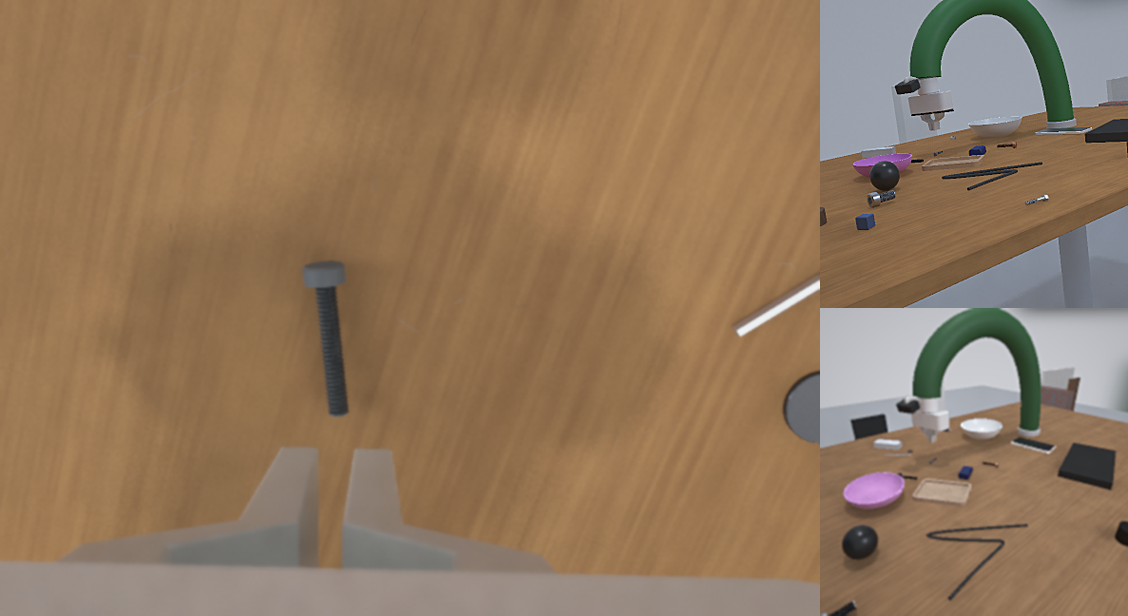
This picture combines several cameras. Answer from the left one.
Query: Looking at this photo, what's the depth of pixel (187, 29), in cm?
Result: The depth is 16.0 cm.
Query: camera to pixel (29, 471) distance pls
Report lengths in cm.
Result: I'd say 18.9 cm.
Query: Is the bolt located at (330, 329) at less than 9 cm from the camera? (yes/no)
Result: No.
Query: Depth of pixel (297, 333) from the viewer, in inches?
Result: 7.0 in, roughly.
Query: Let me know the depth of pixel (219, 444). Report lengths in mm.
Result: Somewhere near 186 mm.
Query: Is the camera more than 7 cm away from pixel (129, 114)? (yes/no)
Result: Yes.
